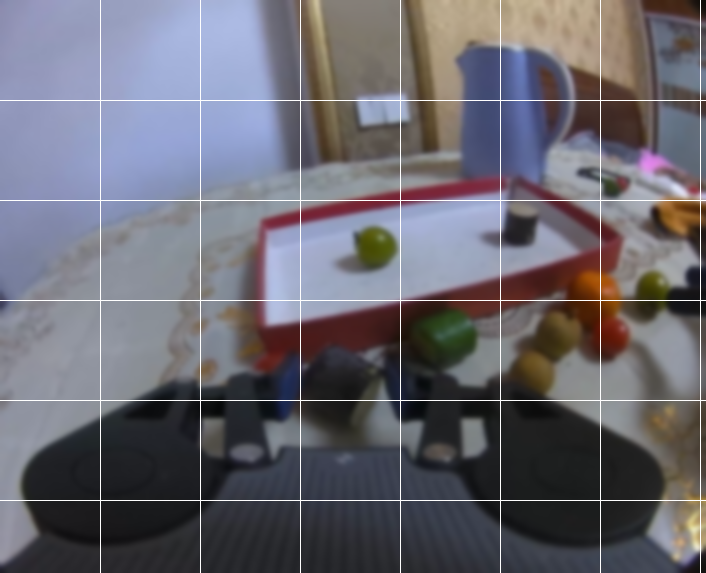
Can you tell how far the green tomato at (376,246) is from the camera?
27.1 centimetres, roughly.

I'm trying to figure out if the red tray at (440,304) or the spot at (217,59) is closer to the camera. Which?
The red tray at (440,304) is closer.

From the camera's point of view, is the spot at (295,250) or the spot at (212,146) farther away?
I think the spot at (212,146).

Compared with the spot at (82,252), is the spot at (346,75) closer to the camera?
No.

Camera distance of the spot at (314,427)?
Roughly 15.9 centimetres from the viewpoint.

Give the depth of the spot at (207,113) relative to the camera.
Somewhere near 79.5 centimetres.

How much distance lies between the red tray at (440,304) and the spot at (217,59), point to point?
My estimate is 93.7 centimetres.

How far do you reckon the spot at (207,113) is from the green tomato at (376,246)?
Looks like 80.7 centimetres.

